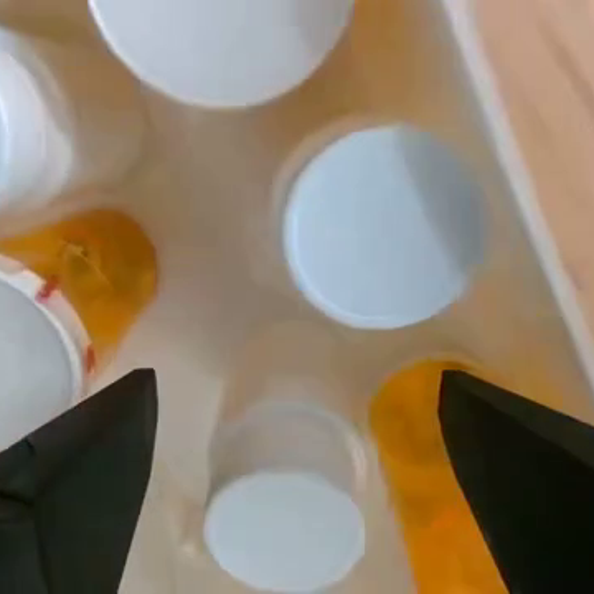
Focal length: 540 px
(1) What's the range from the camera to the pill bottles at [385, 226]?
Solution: Its depth is about 3.7 inches.
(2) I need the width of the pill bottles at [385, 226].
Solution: The pill bottles at [385, 226]: about 1.3 inches.
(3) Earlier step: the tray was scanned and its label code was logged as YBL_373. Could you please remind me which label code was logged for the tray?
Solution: YBL_373
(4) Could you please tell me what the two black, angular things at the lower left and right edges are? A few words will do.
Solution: The gripper's fingers
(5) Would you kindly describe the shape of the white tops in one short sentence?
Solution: The white tops are round and flat.
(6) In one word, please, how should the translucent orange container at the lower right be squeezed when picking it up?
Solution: Gently
